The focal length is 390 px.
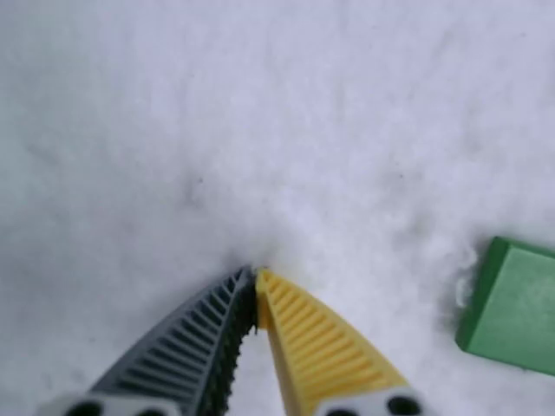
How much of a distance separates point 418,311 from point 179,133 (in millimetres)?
91

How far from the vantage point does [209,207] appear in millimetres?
119

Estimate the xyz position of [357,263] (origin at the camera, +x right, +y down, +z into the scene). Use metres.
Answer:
(0.025, 0.017, 0.121)

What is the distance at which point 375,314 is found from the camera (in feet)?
0.408

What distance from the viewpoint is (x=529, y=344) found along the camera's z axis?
11.3 cm

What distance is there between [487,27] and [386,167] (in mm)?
45

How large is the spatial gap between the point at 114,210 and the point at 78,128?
0.085 feet

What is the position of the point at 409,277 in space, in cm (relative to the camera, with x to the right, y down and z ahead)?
(4.1, 2.1, 12.1)

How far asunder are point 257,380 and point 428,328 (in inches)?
2.28

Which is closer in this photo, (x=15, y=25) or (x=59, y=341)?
(x=15, y=25)

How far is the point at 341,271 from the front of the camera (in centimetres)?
12.2

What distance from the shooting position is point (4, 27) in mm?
110

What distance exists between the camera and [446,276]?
0.121 m

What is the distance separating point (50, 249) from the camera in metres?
0.124

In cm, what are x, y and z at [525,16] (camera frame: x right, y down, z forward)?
(6.7, -5.2, 10.4)

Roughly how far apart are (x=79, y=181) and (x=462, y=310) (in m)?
0.124

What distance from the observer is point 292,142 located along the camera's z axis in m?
0.114

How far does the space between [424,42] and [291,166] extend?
0.162 feet

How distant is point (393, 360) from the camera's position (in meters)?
0.127
